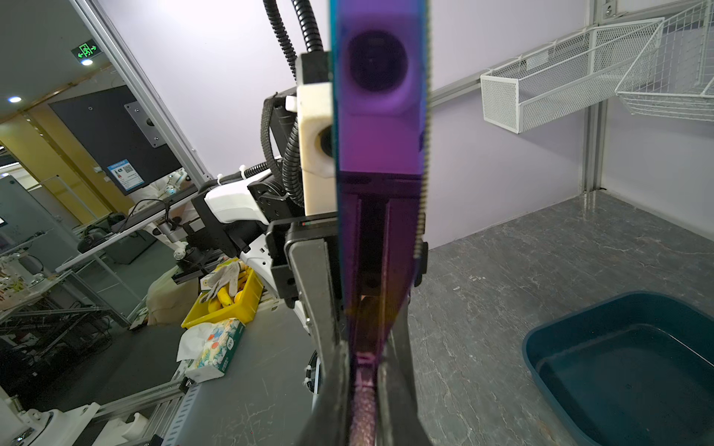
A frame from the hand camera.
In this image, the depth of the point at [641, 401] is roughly 13.6 inches.
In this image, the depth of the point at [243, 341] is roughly 28.5 inches.
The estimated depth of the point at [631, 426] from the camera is 13.0 inches.
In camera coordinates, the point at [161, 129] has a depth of 24.0 inches.
